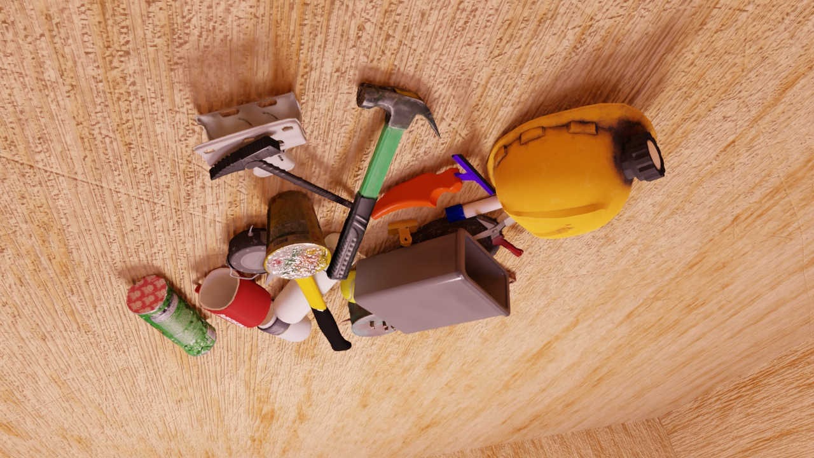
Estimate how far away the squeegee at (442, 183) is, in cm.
90.5
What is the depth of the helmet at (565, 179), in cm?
85.6
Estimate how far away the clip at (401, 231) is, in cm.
100.7
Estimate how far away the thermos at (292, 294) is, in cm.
105.8
